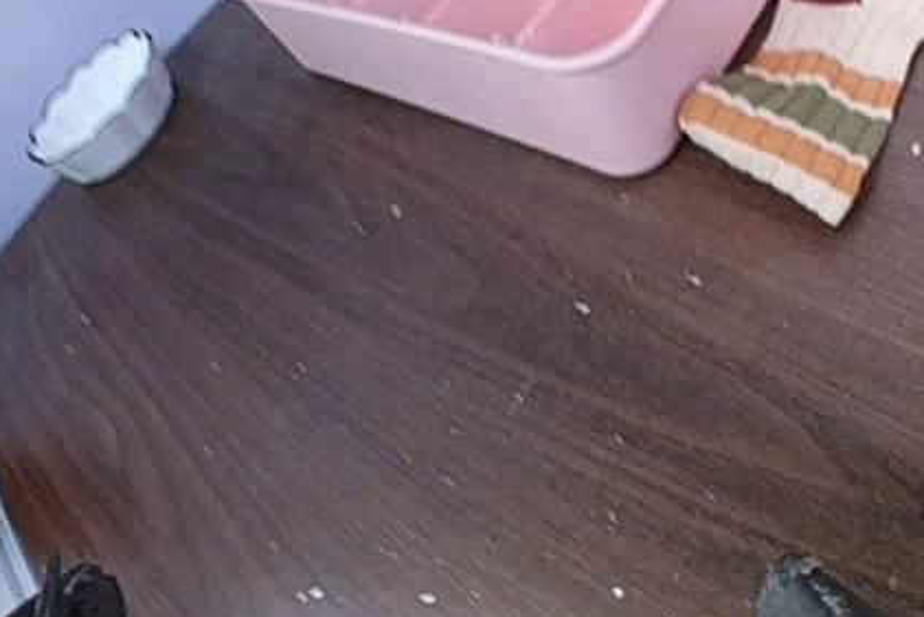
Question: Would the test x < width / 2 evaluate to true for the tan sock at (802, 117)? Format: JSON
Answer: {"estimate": "no"}

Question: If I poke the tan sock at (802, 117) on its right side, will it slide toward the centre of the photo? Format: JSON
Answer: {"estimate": "yes"}

